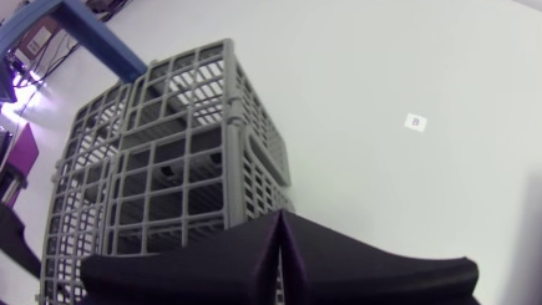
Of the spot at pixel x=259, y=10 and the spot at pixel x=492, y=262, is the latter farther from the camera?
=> no
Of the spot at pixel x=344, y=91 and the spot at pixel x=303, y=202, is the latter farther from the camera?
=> no
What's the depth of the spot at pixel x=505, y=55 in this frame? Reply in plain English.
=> 21.3 cm, roughly.
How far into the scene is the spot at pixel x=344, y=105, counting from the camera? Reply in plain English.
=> The spot at pixel x=344, y=105 sits about 25.3 cm away.
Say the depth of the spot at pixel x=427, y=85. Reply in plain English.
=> Somewhere near 23.2 cm.
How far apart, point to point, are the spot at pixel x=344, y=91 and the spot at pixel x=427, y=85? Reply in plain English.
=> Estimated: 8.2 cm.
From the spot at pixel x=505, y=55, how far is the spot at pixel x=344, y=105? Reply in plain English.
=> roughly 19.6 cm
